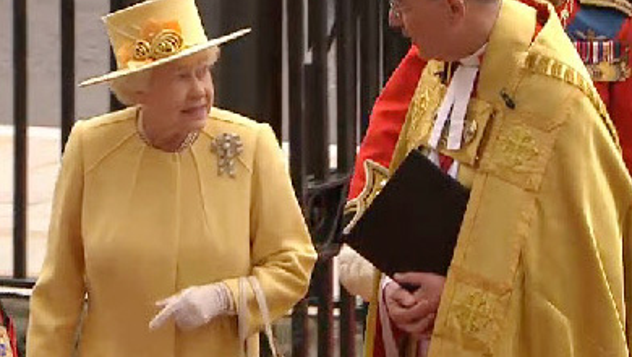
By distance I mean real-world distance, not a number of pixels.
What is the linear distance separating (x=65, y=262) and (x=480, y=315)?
1788 millimetres

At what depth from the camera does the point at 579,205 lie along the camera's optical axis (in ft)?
37.7

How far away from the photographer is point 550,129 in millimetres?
11554

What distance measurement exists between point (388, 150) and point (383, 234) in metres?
1.03

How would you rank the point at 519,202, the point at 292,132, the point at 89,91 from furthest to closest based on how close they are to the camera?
the point at 89,91, the point at 292,132, the point at 519,202

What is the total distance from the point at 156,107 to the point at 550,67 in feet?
4.94

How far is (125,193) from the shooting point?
1294 cm

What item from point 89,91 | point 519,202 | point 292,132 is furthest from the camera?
point 89,91

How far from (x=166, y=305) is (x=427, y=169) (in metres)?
1.37

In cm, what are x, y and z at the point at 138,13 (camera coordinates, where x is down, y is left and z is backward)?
(-41, 44, -1294)

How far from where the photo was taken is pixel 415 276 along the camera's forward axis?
38.7 feet

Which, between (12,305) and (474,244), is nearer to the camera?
(474,244)

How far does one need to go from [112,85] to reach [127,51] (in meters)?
0.09

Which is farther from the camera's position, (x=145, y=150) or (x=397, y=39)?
(x=397, y=39)

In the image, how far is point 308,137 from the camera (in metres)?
15.3

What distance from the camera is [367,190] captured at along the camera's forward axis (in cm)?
1254

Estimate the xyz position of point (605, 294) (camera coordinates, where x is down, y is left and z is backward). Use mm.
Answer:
(253, -633, -11485)

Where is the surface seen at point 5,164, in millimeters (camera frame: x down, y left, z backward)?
(-67, 1505, -25469)

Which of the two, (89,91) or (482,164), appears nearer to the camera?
(482,164)

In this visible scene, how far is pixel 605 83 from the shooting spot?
14.3m

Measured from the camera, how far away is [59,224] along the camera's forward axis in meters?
13.0

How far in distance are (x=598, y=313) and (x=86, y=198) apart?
1.90 meters

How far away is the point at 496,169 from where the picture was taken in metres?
11.6
